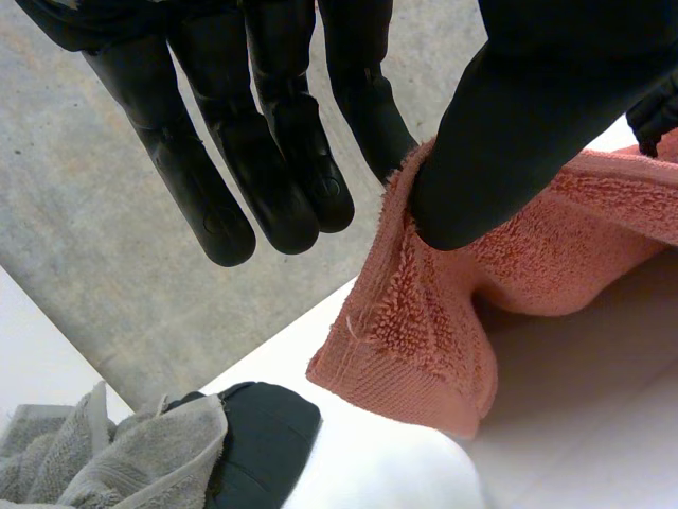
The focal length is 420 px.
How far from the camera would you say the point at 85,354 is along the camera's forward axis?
0.673 metres

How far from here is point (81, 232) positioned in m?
0.649

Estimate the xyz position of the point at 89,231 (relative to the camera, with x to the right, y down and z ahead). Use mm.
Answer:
(-395, -42, 652)

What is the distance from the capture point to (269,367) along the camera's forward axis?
628 mm

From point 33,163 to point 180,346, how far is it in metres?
0.360

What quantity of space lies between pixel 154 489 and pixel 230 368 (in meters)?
0.471

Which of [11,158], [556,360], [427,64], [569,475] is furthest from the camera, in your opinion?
[427,64]

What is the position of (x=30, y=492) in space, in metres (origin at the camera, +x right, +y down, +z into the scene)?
(-0.220, 0.167, 0.294)

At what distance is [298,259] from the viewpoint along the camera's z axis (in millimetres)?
739

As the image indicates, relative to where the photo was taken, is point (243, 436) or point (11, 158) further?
point (11, 158)

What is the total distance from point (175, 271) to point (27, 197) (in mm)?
240

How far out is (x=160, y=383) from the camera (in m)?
0.711

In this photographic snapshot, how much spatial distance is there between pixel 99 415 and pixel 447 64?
0.760 metres

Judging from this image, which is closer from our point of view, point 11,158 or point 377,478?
point 377,478

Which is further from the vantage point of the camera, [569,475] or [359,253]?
[359,253]

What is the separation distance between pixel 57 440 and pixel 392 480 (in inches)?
10.49

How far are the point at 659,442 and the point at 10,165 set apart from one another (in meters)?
0.808

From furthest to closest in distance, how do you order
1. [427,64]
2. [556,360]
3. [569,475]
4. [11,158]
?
[427,64], [11,158], [556,360], [569,475]

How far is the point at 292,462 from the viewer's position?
36.4 centimetres

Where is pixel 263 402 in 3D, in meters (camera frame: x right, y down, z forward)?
(-0.075, 0.141, 0.405)

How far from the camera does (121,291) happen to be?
0.675 metres

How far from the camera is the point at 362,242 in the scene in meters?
0.769

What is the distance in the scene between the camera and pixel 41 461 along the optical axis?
1.063 feet
